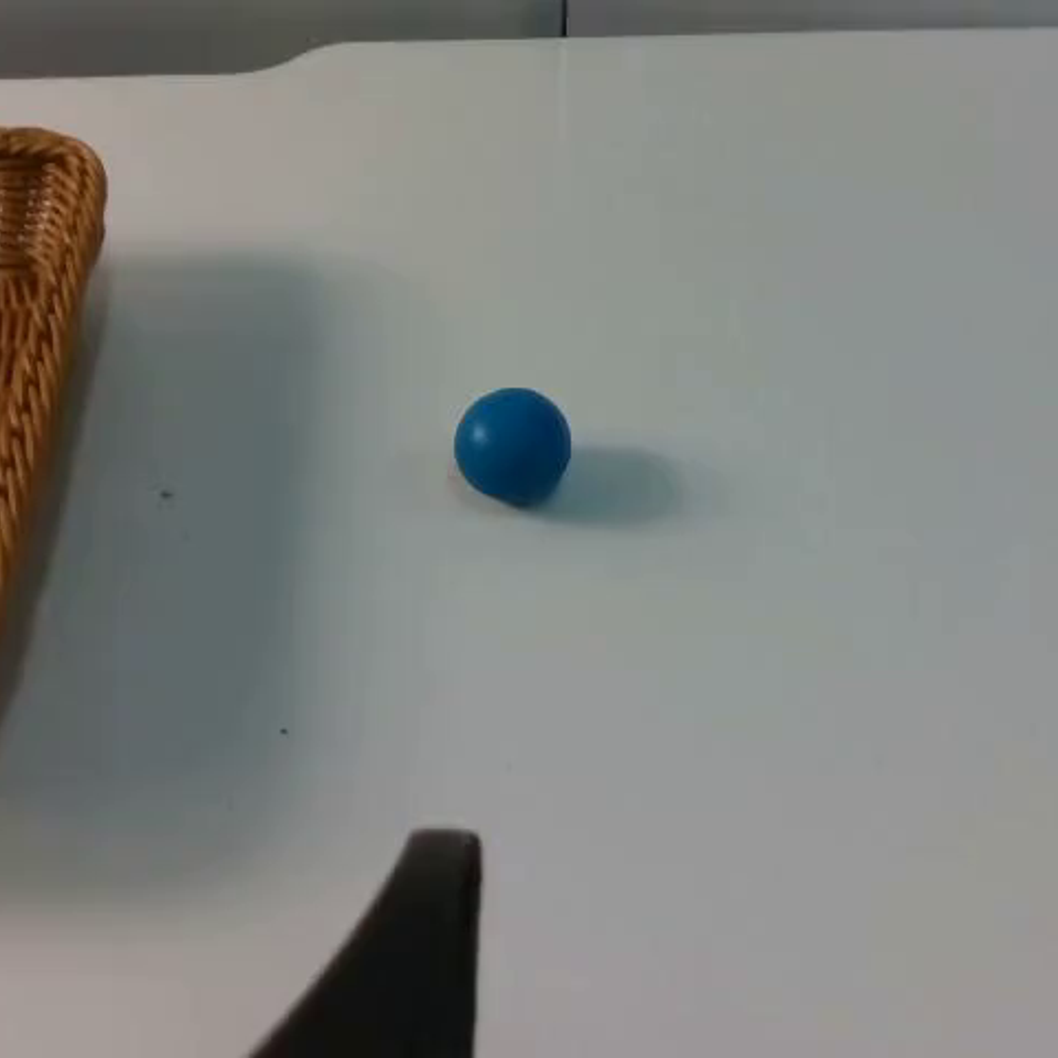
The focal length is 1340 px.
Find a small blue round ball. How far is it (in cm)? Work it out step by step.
Position in the image: (510, 446)
Endpoints: (462, 419), (564, 470)
Apparent size = sqrt((564 - 462)^2 + (470 - 419)^2) = 114 px
Actual size: about 4.3 cm
Depth = focal length * actual size / apparent size = 1340 * 4.3 / 114 = 50.5 cm
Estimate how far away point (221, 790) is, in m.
0.44
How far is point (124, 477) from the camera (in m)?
0.53
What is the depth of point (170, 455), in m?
0.53
